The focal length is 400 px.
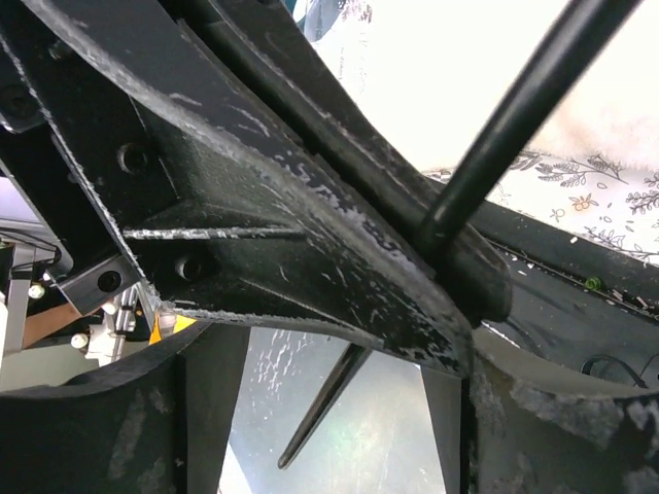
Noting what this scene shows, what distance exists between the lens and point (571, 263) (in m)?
0.284

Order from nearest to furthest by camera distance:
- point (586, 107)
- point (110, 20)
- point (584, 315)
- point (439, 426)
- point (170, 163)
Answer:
1. point (110, 20)
2. point (170, 163)
3. point (439, 426)
4. point (586, 107)
5. point (584, 315)

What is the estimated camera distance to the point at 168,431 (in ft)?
0.258

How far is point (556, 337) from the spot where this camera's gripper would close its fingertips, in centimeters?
20.7

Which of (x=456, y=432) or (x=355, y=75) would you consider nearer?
(x=456, y=432)

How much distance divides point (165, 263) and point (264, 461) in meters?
0.539

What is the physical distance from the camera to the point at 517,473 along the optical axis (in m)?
0.069

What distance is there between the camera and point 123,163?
89 millimetres

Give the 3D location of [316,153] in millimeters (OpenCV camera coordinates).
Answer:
(-3, -18, 74)

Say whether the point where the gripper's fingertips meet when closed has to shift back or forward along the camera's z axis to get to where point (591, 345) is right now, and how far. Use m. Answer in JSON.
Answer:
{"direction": "forward", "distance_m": 0.111}

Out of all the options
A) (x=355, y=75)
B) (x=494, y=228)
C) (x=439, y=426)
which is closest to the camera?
(x=439, y=426)

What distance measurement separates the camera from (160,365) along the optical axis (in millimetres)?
81

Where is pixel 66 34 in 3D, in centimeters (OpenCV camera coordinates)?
(-4.2, -3.4, 6.2)

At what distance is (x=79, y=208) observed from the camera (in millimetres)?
98

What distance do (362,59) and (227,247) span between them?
1.444 feet

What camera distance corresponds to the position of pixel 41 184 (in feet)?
0.303

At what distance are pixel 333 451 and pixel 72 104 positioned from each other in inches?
17.52

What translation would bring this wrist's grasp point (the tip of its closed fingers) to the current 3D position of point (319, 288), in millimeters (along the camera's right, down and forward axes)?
(-1, -12, -67)

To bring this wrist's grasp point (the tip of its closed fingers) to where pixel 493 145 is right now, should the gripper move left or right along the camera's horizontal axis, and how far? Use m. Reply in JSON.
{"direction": "right", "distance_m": 0.022}

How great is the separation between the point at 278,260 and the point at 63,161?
57 millimetres

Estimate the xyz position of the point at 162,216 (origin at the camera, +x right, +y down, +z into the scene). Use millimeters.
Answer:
(-41, -8, 96)

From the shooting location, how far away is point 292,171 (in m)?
0.065

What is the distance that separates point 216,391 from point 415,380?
29.1 cm

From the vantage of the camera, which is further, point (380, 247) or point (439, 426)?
point (439, 426)

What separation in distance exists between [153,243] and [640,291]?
0.291 meters

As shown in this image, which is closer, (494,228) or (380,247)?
(380,247)

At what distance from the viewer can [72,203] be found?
97 mm
